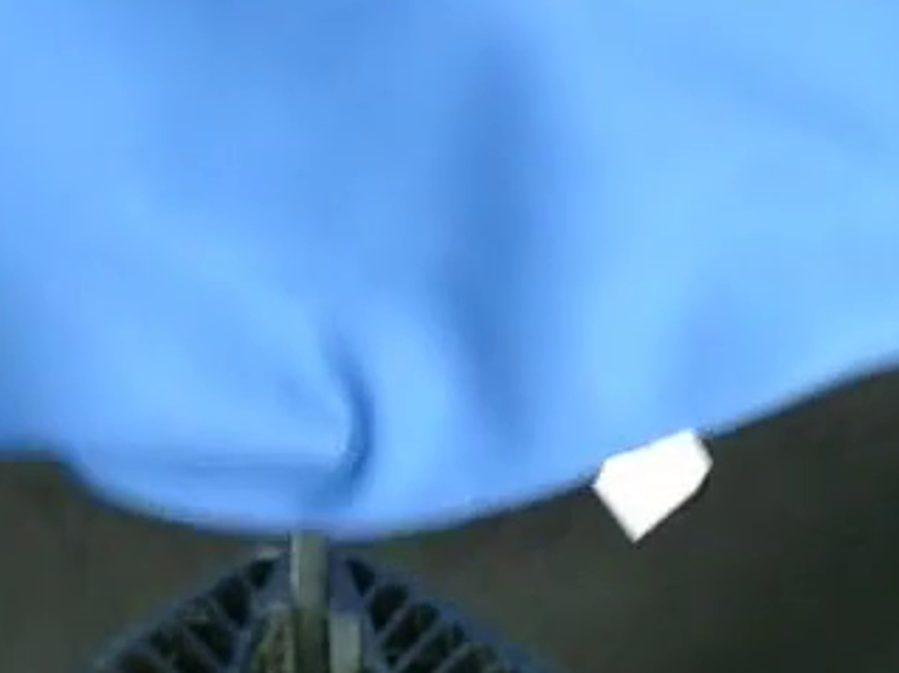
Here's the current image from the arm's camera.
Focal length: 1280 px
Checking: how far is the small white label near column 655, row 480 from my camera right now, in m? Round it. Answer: 0.19
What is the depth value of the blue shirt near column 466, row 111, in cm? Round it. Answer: 17
